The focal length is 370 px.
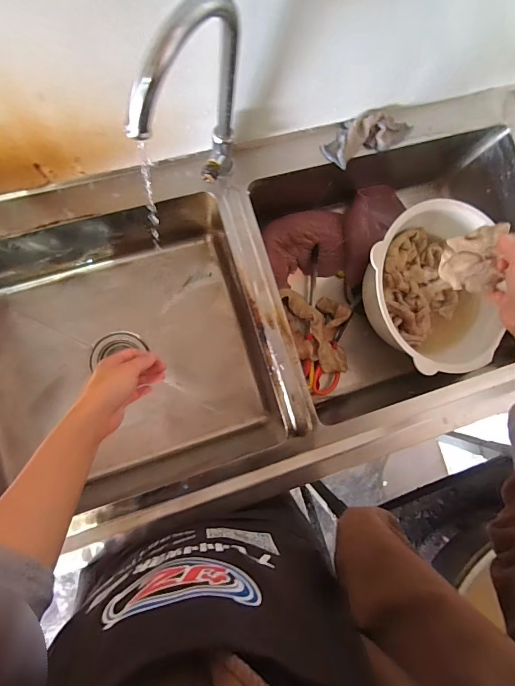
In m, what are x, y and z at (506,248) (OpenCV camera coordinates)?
(0.285, -0.108, 0.425)

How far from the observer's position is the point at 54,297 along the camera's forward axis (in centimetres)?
71.3

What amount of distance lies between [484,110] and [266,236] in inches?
17.41

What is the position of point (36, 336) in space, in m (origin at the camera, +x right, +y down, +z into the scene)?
(-0.422, -0.012, 0.712)

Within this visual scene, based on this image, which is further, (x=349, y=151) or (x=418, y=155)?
(x=418, y=155)

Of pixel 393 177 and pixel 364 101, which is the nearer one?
pixel 364 101

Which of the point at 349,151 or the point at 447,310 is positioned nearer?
the point at 349,151

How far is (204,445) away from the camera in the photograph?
0.69 meters

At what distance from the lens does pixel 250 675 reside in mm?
170

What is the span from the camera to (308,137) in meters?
0.61

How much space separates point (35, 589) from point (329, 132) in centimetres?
69.2

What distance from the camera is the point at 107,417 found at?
40.4cm

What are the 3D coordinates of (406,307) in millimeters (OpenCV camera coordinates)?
(292, -70, 733)

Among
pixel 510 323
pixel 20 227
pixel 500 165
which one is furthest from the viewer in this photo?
pixel 500 165

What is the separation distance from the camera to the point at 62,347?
2.375ft

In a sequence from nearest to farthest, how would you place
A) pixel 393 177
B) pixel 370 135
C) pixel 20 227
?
pixel 20 227 < pixel 370 135 < pixel 393 177

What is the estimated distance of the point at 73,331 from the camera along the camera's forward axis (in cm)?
72.7

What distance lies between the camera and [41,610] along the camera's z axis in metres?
0.30

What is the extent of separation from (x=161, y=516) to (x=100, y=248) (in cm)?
48.9

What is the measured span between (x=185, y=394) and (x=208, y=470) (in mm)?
265

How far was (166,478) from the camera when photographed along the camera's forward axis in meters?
0.59

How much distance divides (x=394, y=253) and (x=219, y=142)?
41.1 cm

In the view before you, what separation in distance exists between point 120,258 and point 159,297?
0.11 m
